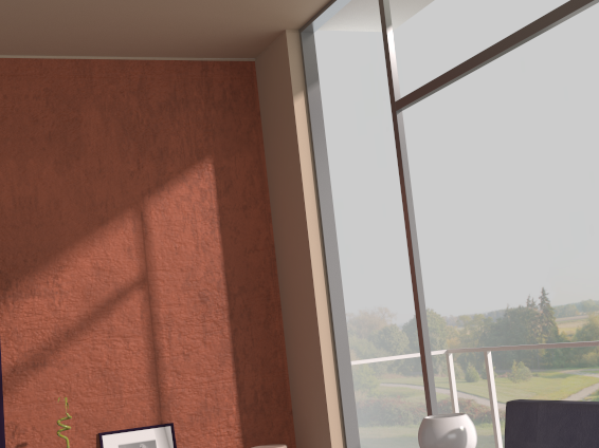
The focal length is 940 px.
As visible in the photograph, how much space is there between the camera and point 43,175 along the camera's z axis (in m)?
5.73

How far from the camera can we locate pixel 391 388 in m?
22.5

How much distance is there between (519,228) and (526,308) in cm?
186

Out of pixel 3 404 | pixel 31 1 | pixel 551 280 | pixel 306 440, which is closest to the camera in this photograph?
pixel 31 1

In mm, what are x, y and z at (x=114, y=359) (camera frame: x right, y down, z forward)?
(-1131, 833, 5717)

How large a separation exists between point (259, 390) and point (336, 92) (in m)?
18.1

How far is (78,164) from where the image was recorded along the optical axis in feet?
19.1

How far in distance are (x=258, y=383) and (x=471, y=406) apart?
1675 centimetres

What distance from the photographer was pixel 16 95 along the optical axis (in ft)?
18.8

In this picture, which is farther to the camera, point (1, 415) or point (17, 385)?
point (17, 385)

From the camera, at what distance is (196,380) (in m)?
5.89

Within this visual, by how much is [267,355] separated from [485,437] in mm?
16811

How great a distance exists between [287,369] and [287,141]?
1489 millimetres

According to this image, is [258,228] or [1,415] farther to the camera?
[258,228]

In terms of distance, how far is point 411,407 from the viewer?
73.2 feet

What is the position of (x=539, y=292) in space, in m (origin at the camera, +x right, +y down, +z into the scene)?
(5.54, 1.58, 21.65)

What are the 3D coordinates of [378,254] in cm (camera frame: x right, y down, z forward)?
(192, 74, 2286)

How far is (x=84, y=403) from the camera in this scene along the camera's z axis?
18.4ft

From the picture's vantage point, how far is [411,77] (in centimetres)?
2299

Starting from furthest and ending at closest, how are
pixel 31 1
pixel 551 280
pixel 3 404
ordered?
1. pixel 551 280
2. pixel 3 404
3. pixel 31 1

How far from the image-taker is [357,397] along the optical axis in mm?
22720

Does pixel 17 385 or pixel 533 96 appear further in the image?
pixel 533 96

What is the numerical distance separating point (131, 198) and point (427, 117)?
17.5 m
